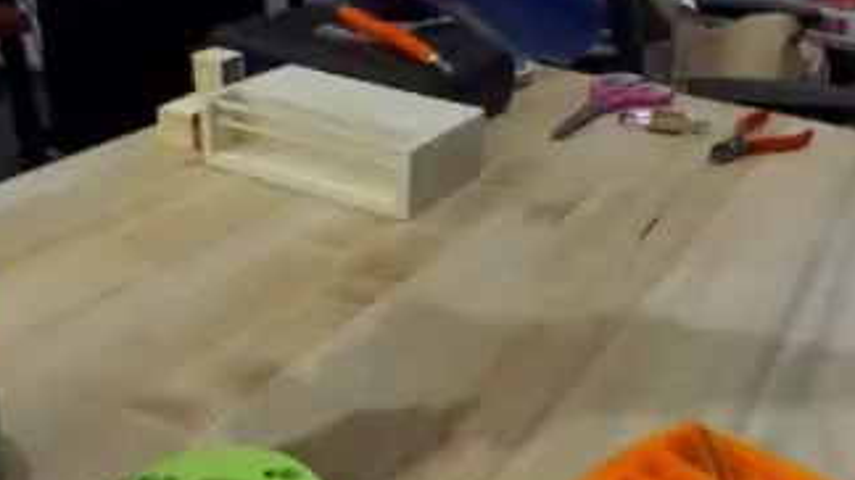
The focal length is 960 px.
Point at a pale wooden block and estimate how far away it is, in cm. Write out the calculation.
Pixel: (328, 138)
Edges: (210, 111), (477, 172)
Apparent size = √((477 - 210)² + (172 - 111)²) = 274 px
Real size ≈ 21.0 cm
Distance from the camera = focal length · real size / apparent size = 960 · 21.0 / 274 = 73.6 cm
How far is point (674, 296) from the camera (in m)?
0.605
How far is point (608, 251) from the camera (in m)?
0.655
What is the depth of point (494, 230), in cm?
67.2
